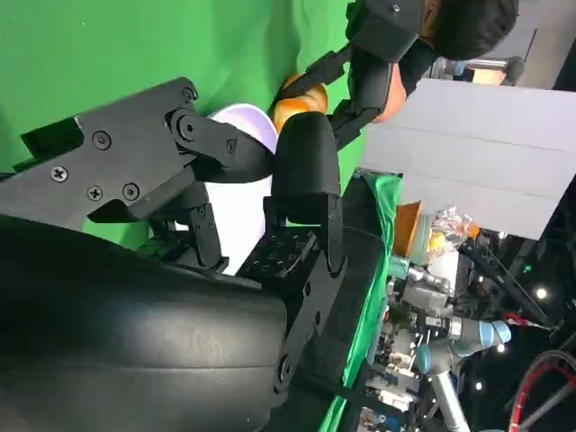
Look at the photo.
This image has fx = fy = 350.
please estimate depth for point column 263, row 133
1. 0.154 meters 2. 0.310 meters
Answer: 2. 0.310 meters
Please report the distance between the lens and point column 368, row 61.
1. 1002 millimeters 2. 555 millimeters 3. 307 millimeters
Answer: 3. 307 millimeters
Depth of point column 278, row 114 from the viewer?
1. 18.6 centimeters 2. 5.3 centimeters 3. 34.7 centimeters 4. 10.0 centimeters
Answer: 3. 34.7 centimeters
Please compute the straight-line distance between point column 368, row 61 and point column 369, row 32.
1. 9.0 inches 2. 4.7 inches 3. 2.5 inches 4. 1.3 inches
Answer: 4. 1.3 inches
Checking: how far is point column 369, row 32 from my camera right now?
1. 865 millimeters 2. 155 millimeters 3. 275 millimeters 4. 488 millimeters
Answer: 3. 275 millimeters
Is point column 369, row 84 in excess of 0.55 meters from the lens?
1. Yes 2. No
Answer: 2. No
